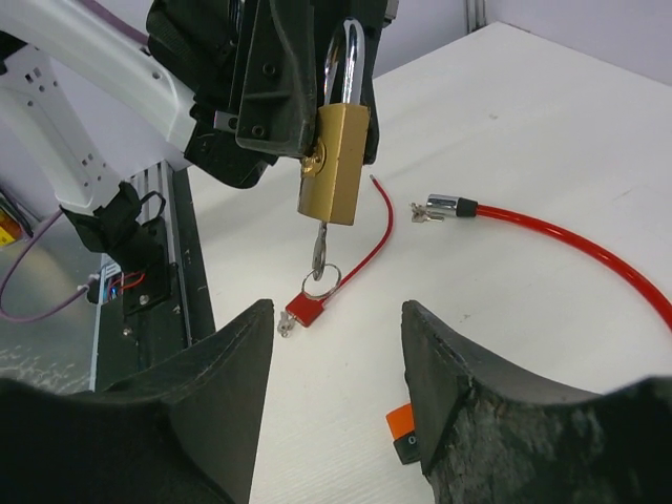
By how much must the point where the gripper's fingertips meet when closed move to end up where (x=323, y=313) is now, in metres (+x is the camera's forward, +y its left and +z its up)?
(0.330, 0.018, -0.047)

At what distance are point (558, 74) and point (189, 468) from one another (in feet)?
2.536

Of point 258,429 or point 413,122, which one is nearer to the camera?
point 258,429

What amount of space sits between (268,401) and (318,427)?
0.065m

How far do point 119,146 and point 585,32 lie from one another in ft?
2.804

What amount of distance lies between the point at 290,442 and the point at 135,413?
1.240ft

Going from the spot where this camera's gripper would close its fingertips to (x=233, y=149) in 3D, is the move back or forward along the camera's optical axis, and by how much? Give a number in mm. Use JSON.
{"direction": "forward", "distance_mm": 169}

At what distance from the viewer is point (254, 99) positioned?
197mm

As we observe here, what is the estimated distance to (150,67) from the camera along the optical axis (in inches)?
11.98

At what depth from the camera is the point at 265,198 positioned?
66.0 cm

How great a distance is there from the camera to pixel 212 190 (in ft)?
2.374

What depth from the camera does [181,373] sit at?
0.080m

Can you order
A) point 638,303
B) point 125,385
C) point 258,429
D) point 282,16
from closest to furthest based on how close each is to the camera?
point 125,385 < point 258,429 < point 282,16 < point 638,303

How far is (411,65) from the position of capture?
2.666ft

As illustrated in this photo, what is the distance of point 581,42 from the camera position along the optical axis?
666 mm

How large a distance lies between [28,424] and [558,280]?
0.460 meters

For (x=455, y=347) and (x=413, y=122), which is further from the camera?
(x=413, y=122)

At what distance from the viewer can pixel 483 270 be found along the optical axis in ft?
1.491

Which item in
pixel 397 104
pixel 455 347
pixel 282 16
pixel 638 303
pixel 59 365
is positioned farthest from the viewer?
pixel 397 104

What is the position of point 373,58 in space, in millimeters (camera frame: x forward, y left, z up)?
(186, -15, 90)

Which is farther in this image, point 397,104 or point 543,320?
point 397,104

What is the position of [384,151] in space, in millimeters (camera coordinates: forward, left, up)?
(651, -71, 166)

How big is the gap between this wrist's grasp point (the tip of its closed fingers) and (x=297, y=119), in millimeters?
70

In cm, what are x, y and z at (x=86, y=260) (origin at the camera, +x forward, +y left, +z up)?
(68.9, 42.8, -0.7)

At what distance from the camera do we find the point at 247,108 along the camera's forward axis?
0.199 metres

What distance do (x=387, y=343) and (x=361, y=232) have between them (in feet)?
0.563

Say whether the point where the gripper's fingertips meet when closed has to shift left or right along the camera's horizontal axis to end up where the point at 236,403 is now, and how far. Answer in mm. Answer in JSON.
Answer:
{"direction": "left", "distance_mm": 23}
